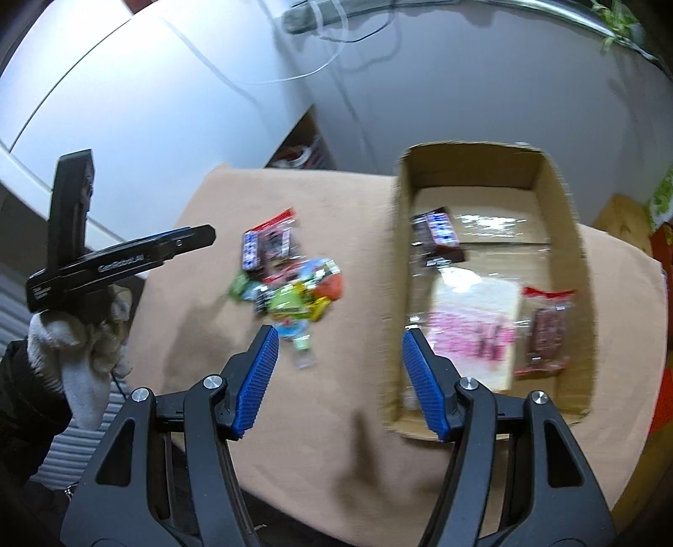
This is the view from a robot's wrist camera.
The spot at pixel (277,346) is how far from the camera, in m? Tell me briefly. In camera coordinates, the spot at pixel (277,346) has a depth of 0.114 metres.
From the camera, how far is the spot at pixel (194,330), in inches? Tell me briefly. The camera sees the spot at pixel (194,330) at a depth of 12.2 inches.
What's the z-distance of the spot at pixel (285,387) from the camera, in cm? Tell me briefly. The camera sees the spot at pixel (285,387) at a depth of 24.3 centimetres.
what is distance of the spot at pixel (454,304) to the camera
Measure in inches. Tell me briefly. The spot at pixel (454,304) has a depth from the camera of 7.4 inches.
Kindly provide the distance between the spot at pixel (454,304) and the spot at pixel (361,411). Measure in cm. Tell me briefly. distance from the spot at pixel (454,304) to the spot at pixel (361,411) is roughly 12.8 centimetres
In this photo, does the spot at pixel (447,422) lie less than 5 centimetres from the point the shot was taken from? no
